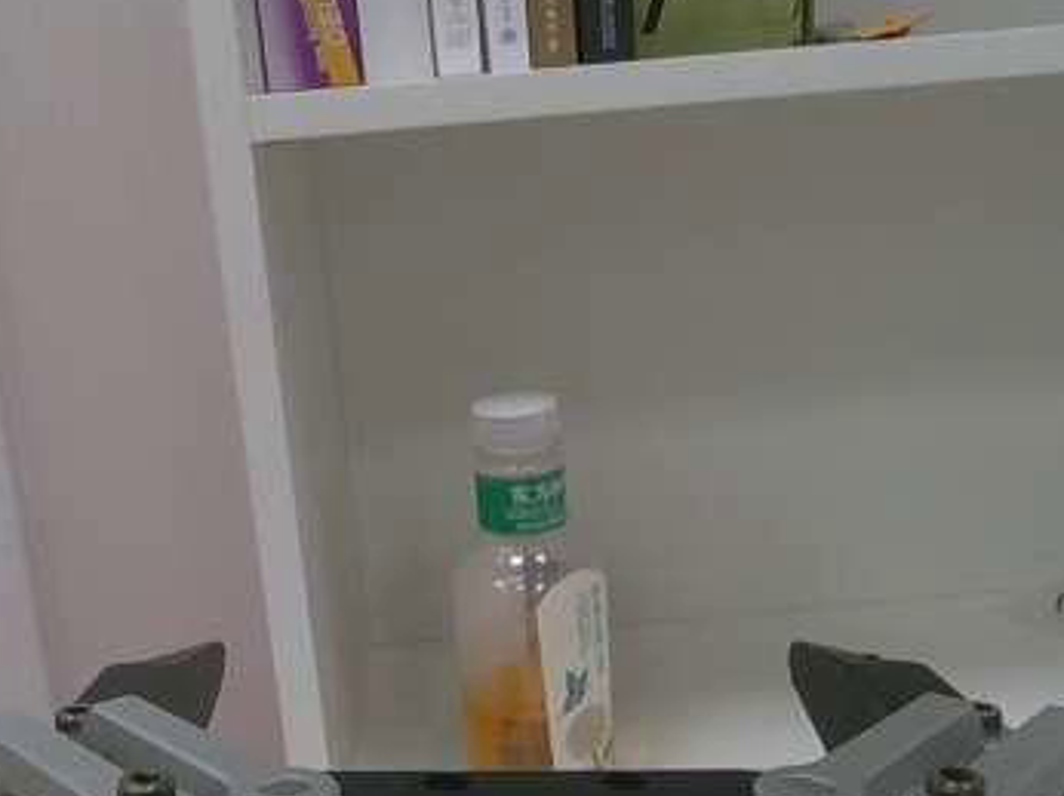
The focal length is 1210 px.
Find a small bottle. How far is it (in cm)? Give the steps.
Position in the image: (515, 563)
Edges: (456, 580), (558, 580)
Span in pixels = 558 - 456 = 102 px
Actual span ≈ 4.7 cm
Distance = focal length · actual span / span in pixels = 1210 · 4.7 / 102 = 55.8 cm
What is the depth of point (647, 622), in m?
0.777
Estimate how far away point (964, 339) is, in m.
0.737
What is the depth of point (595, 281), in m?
0.728
